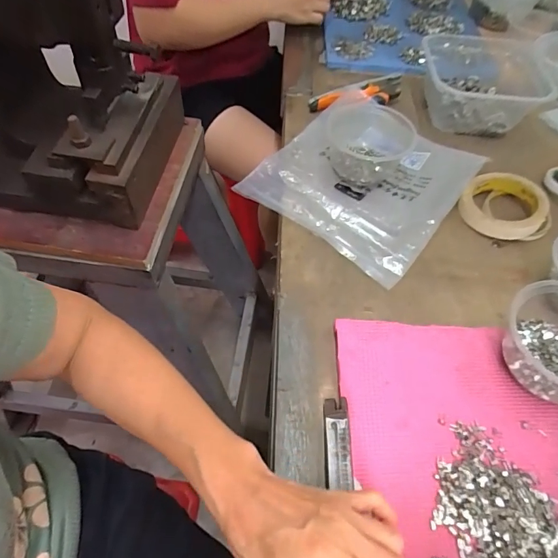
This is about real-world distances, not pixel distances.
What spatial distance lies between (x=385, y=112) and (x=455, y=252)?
0.713ft

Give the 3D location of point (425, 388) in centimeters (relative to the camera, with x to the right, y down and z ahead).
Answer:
(13.5, 10.1, 38.4)

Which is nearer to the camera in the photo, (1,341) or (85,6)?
(1,341)

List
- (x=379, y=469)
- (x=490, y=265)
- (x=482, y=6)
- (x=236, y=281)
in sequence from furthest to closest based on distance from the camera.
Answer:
(x=236, y=281)
(x=482, y=6)
(x=490, y=265)
(x=379, y=469)

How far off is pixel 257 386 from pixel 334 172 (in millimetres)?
721

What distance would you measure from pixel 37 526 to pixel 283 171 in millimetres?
468

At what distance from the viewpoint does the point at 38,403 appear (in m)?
0.881

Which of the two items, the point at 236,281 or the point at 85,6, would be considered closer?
the point at 85,6

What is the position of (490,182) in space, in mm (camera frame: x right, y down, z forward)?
(275, -126, 541)

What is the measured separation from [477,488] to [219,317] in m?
0.987

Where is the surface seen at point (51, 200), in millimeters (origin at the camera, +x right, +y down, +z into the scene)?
(-283, -98, 510)

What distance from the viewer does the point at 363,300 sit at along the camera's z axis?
1.469ft

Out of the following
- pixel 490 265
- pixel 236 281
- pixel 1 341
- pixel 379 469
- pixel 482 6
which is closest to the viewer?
pixel 1 341

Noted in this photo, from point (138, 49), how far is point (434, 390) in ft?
1.524

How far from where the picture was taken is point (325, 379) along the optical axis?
0.395 m

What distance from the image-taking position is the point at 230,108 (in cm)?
78.2

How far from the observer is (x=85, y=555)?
396 millimetres

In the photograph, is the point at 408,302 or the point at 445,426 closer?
the point at 445,426

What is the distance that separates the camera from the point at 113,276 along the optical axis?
1.778ft

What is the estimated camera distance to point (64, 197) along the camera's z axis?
50.4 centimetres

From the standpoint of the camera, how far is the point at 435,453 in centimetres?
35.1

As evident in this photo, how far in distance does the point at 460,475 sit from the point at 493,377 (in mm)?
102

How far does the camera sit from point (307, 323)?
1.389ft
